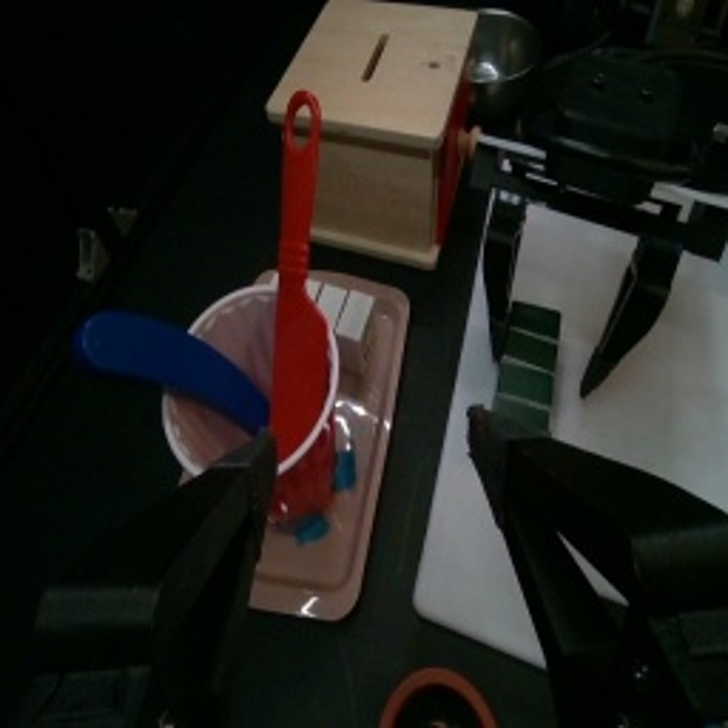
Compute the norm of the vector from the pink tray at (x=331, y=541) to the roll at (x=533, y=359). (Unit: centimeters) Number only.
17.2
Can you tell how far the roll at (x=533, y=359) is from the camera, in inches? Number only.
12.4
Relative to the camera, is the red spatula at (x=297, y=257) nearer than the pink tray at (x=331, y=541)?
Yep
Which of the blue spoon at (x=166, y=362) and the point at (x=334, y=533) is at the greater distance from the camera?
point at (x=334, y=533)
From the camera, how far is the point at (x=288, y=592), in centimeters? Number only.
29.8
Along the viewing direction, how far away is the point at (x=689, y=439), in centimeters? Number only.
32.5
